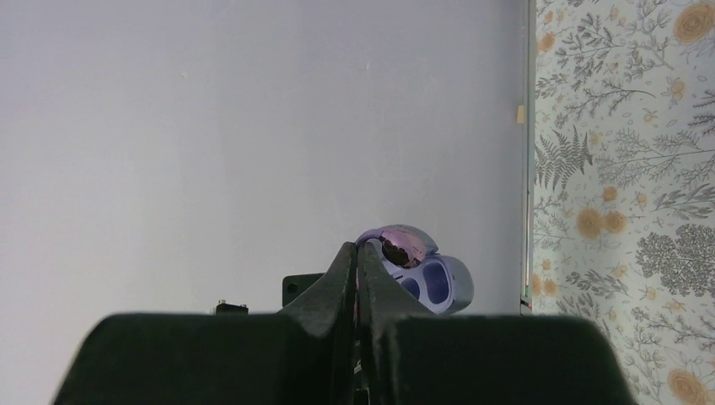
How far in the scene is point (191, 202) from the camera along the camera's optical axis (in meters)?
0.61

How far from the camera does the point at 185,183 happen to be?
0.60 metres

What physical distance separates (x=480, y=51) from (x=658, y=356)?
1.836ft

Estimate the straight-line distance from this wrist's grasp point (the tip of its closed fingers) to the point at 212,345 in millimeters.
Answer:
118

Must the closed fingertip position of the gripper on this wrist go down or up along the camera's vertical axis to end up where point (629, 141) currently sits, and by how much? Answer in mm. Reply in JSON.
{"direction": "up", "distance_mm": 102}

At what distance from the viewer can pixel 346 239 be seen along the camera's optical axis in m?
0.67

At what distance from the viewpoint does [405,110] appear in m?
0.67

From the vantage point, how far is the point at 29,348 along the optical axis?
0.58 meters

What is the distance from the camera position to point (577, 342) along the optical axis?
0.03m

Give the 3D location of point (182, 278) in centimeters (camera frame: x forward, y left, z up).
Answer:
(61.8, 30.4, -12.2)

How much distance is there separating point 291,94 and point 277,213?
0.21 meters

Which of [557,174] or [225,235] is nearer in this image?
[557,174]

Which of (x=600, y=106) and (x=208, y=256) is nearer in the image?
(x=600, y=106)

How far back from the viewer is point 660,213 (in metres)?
0.43

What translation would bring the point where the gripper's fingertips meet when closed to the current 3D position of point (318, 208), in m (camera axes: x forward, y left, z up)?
(0.505, 0.076, 0.014)

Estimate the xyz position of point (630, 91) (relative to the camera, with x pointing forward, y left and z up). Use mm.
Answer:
(459, -343, 147)

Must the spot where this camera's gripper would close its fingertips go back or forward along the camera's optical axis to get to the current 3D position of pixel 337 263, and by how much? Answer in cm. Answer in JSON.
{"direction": "back", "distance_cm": 3.2}

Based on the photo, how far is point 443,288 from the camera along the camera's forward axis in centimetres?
16.5

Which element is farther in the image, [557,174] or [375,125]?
[375,125]

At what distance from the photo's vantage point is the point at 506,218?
0.74 m

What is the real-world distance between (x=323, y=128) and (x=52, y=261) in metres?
0.49

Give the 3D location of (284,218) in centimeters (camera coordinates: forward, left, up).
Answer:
(64.2, 13.4, -2.0)

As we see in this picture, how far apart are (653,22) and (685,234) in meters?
0.25

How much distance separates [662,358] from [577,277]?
144 mm

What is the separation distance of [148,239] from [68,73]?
0.922 feet
